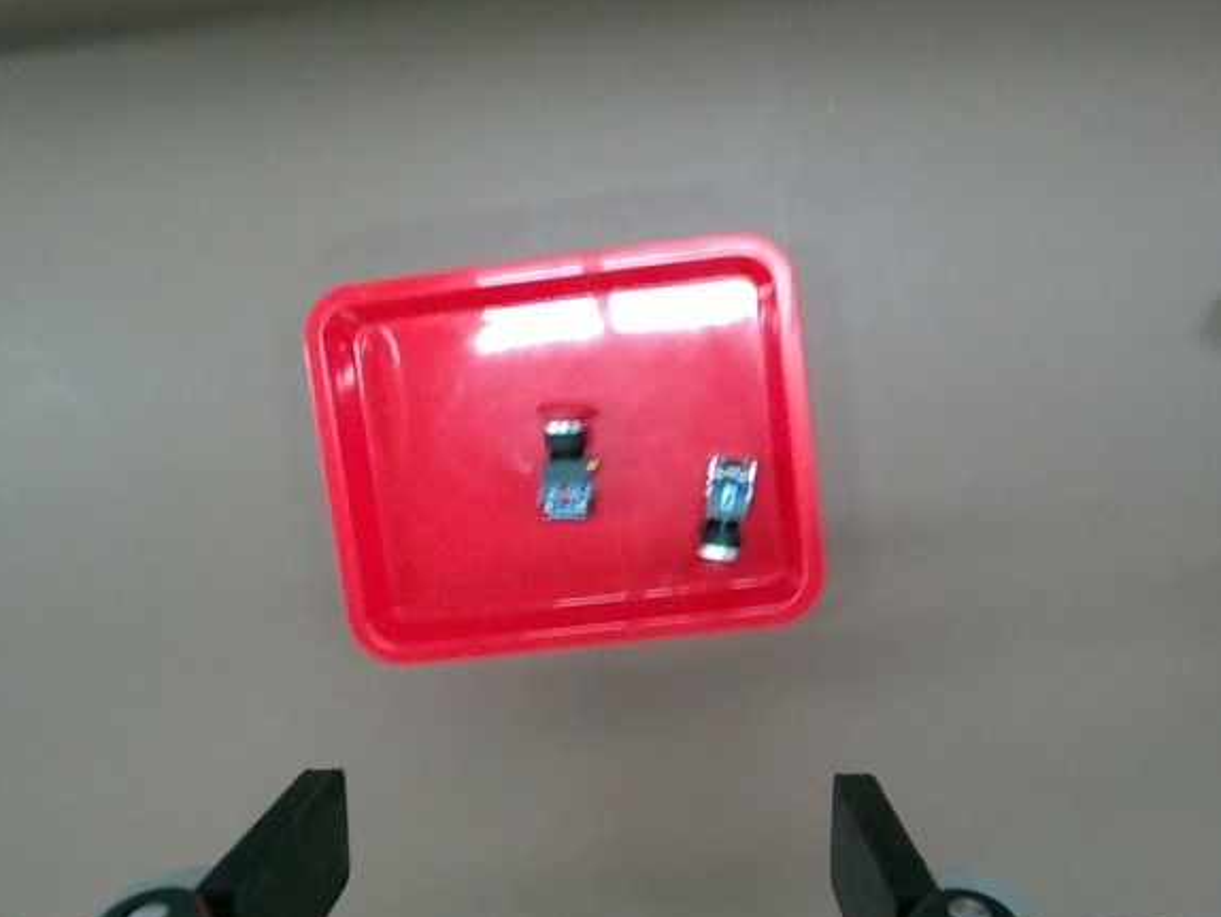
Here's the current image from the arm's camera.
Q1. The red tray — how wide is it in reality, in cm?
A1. approx. 33.4 cm

